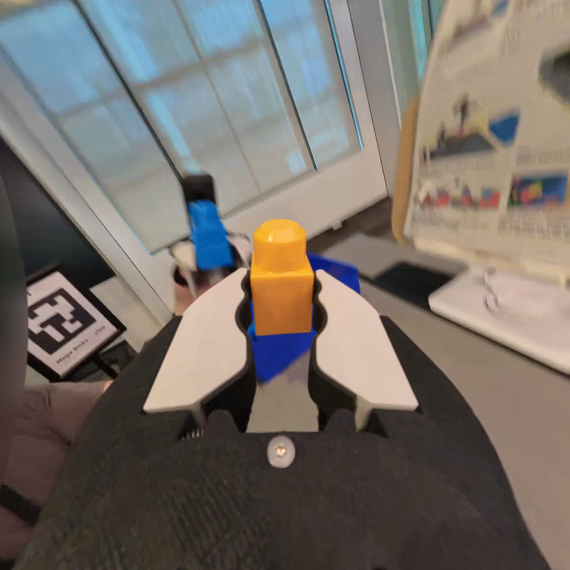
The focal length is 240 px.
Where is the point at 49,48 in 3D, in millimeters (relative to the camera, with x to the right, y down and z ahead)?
(-1938, -1948, 1970)

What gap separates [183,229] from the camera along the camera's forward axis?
272.2 centimetres

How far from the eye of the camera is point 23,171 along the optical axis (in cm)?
103.1

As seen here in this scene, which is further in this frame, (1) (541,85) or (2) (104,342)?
(2) (104,342)

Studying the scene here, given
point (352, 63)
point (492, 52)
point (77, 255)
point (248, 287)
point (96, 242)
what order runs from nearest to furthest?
1. point (248, 287)
2. point (492, 52)
3. point (77, 255)
4. point (96, 242)
5. point (352, 63)

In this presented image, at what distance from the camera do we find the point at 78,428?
1.251 ft

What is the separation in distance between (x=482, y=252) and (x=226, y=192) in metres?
2.841

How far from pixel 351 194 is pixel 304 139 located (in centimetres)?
93.4

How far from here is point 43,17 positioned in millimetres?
1910

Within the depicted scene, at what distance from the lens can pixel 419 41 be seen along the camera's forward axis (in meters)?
2.984

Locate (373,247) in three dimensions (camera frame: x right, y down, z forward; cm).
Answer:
(27.8, -11.7, 74.7)

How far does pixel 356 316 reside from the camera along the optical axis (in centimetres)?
9.4

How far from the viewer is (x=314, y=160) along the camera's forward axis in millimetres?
3024

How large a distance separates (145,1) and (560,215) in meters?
3.380

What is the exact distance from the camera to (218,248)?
0.225m

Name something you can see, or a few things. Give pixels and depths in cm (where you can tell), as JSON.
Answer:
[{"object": "yellow one-stud block", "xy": [281, 290], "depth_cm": 11.8}, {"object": "blue bin", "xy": [334, 273]}]

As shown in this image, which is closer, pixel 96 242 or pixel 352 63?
pixel 96 242

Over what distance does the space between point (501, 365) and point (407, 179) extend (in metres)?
0.310
